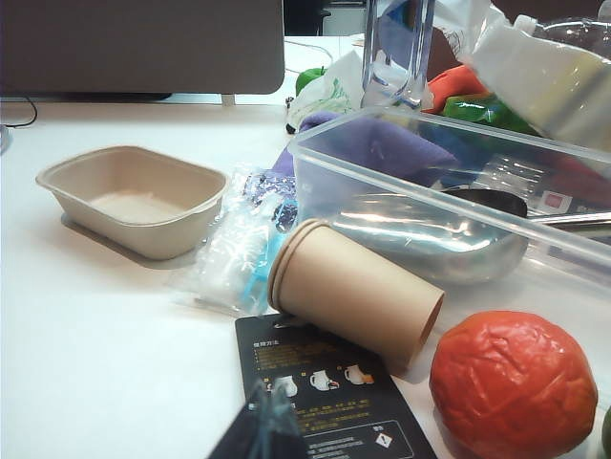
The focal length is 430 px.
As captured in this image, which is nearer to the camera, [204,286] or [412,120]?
[204,286]

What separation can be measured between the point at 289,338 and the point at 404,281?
87 millimetres

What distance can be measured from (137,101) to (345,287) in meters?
0.66

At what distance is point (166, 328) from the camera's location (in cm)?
30.3

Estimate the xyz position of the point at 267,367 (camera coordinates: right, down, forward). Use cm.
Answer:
(-2.8, 8.5, 26.8)

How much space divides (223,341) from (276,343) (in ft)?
0.12

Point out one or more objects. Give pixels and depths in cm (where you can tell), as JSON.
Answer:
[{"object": "metal ice scoop", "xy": [431, 234], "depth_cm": 28.5}, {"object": "transparent plastic box", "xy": [382, 142]}, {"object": "tipped paper cup", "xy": [358, 291], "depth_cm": 26.0}]

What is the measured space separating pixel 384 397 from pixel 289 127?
476 millimetres

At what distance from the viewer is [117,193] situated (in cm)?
46.5

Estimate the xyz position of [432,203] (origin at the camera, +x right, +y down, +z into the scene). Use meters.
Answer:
(0.075, -0.017, 0.272)

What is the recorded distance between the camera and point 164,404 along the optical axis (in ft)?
0.82

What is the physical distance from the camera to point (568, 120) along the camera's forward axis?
1.214 ft

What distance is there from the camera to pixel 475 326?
219 millimetres

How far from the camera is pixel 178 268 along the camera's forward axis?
0.36 meters

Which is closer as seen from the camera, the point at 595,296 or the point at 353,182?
the point at 595,296

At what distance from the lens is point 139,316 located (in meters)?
0.31

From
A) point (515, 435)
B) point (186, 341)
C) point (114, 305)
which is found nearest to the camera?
point (515, 435)

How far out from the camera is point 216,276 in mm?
314
